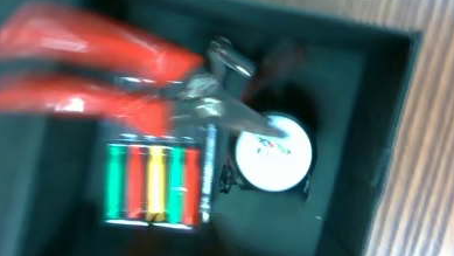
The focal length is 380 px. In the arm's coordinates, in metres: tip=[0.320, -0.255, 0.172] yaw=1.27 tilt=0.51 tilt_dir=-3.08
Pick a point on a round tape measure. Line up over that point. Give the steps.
Round tape measure: pixel (273, 158)
Where the gripper would land: (231, 148)
Gap right in the image: about 0.028 m
Gap up in the image: about -0.002 m
Image right, in the arm's axes = (cos(yaw), sin(yaw)) = (cos(1.27), sin(1.27)) = (0.296, 0.955)
Image up, in the arm's axes = (-sin(yaw), cos(yaw)) = (-0.955, 0.296)
Move = gap right * image right + gap up * image up = 0.028 * (0.296, 0.955) + (-0.002) * (-0.955, 0.296) = (0.010, 0.026) m
New position = tip + move = (0.320, -0.255) + (0.010, 0.026) = (0.330, -0.229) m
Length of the move = sqrt(0.010^2 + 0.026^2) = 0.028 m
Lined up already (within 0.02 m)? 0.028 >= 0.02, so no
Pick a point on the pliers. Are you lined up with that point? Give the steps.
Pliers: pixel (53, 32)
Where the gripper would land: (231, 148)
Gap right in the image: about -0.070 m
Gap up in the image: about 0.062 m
Image right, in the arm's axes = (cos(yaw), sin(yaw)) = (cos(1.27), sin(1.27)) = (0.296, 0.955)
Image up, in the arm's axes = (-sin(yaw), cos(yaw)) = (-0.955, 0.296)
Move = gap right * image right + gap up * image up = -0.070 * (0.296, 0.955) + 0.062 * (-0.955, 0.296) = (-0.080, -0.048) m
New position = tip + move = (0.320, -0.255) + (-0.080, -0.048) = (0.240, -0.303) m
Length of the move = sqrt((-0.080)^2 + (-0.048)^2) = 0.093 m
Lined up (within 0.02 m)? 0.093 >= 0.02, so no
